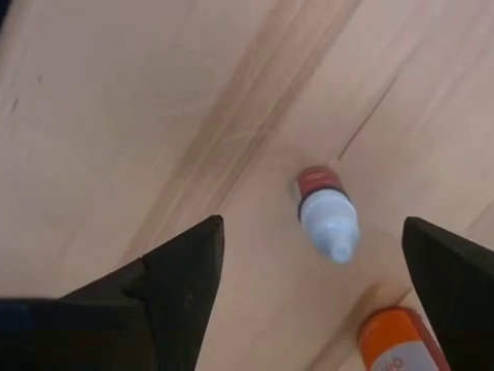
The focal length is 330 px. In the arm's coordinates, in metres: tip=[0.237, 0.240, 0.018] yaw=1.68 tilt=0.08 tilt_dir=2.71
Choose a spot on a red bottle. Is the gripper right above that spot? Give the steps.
Red bottle: pixel (324, 212)
Where the gripper would land: (315, 243)
Gap right in the image ≈ 0.003 m
Gap up in the image ≈ 0.011 m
Image right, in the arm's axes = (cos(yaw), sin(yaw)) = (cos(1.68), sin(1.68)) = (-0.109, 0.994)
Image up, in the arm's axes = (-sin(yaw), cos(yaw)) = (-0.994, -0.109)
Move = gap right * image right + gap up * image up = 0.003 * (-0.109, 0.994) + 0.011 * (-0.994, -0.109) = (-0.011, 0.002) m
Goal = tip + move = (0.237, 0.240) + (-0.011, 0.002) = (0.226, 0.242) m
Distance to move = sqrt((-0.011)^2 + 0.002^2) = 0.011 m
Lined up (within 0.02 m)? 0.011 < 0.02, so yes
